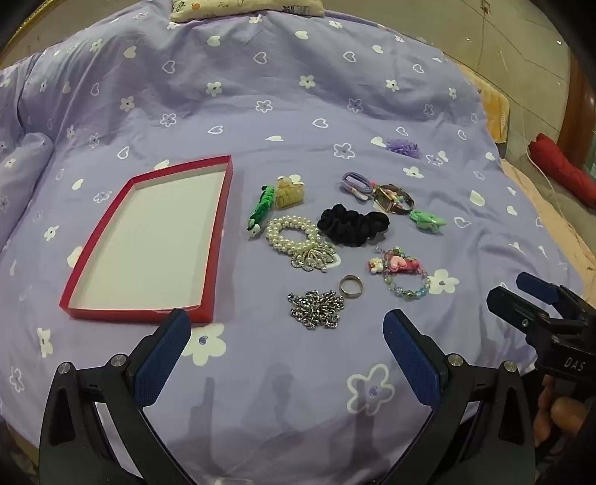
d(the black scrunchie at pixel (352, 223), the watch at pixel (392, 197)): 8.7 centimetres
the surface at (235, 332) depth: 17.7 centimetres
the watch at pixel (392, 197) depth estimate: 30.3 centimetres
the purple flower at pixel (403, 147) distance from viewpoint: 41.0 centimetres
